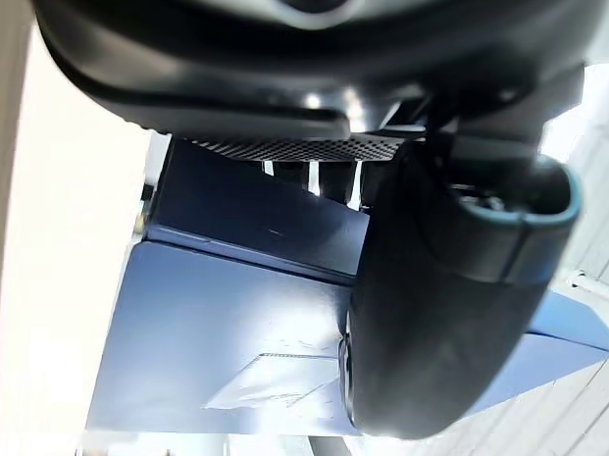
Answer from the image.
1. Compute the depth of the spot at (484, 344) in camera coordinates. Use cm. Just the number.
5.3
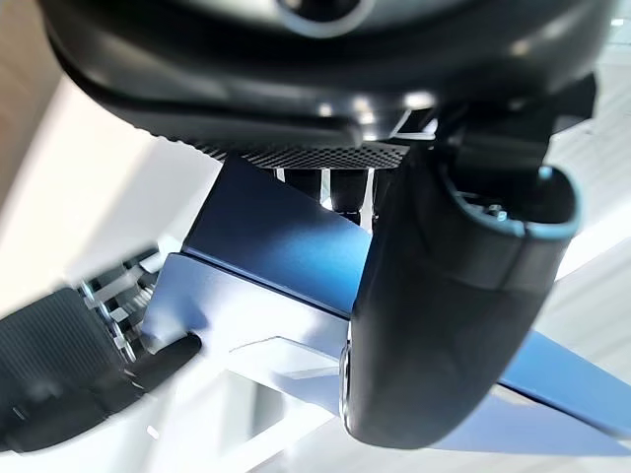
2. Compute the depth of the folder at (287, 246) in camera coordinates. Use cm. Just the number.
8.9
